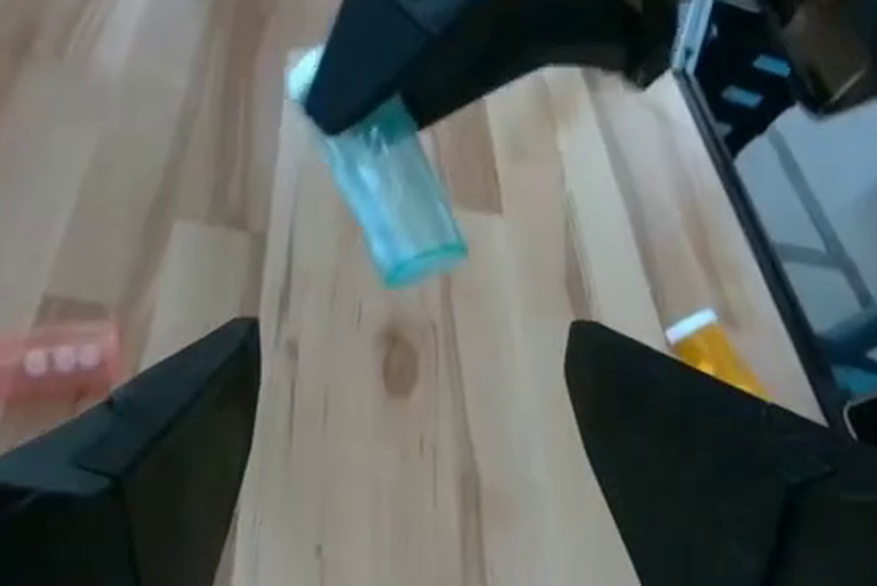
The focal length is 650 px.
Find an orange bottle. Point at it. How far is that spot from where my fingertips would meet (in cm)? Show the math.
Where the fingertips would meet: pixel (427, 352), depth ≈ 11.0 cm
Orange bottle: pixel (56, 362), depth ≈ 24.1 cm
Ahead = object depth − fingertip depth = 24.1 − 11.0 = 13.1 cm
Right of the fingertips ≈ -12.7 cm
Down from the fingertips ≈ 2.7 cm
Straight-line distance = √(ahead² + right² + down²) = √(13.1² + (-12.7)² + 2.7²) = 18.4 cm
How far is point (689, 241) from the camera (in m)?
0.41
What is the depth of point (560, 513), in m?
0.27
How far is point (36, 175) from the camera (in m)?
0.29
